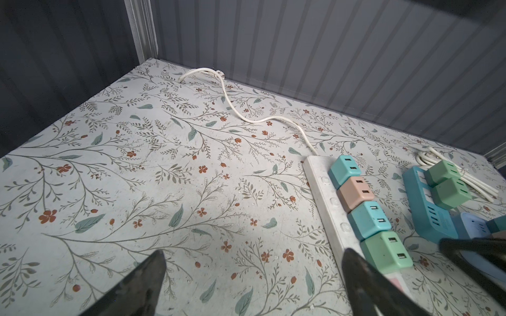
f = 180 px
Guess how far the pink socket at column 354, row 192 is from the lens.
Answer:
28.3 cm
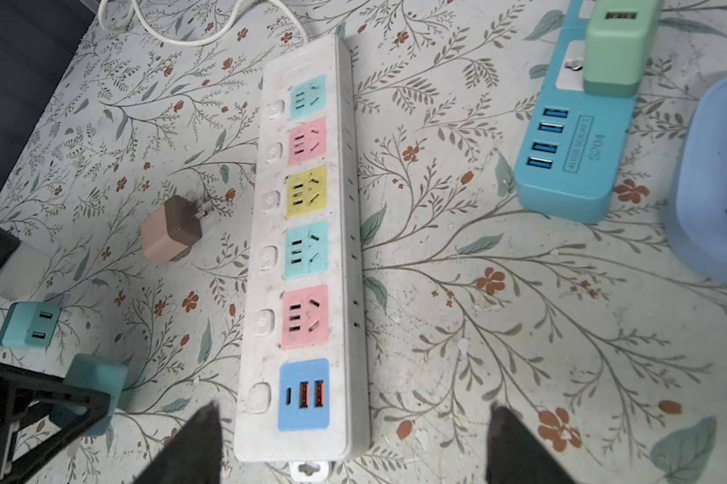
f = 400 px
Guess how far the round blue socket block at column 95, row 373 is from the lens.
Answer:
29.1 cm
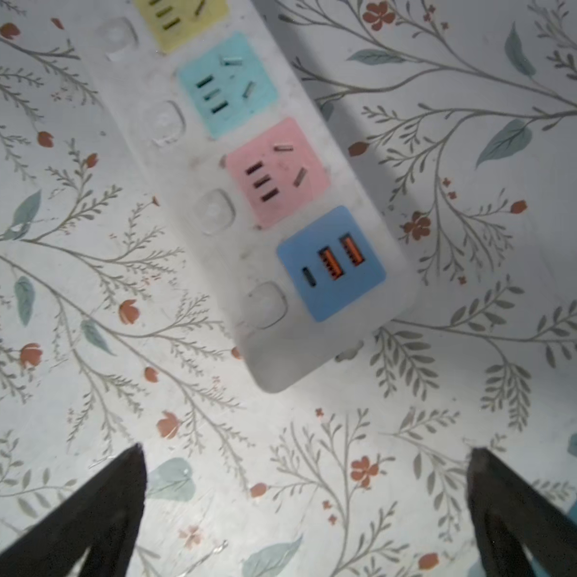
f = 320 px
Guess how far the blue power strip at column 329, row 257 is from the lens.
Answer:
13.2 cm
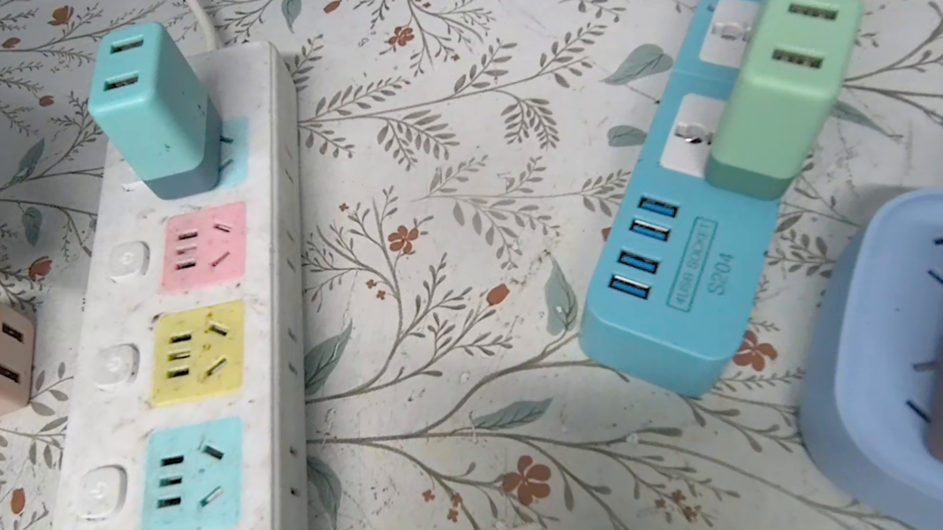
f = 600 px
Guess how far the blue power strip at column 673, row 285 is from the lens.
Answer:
19.3 cm
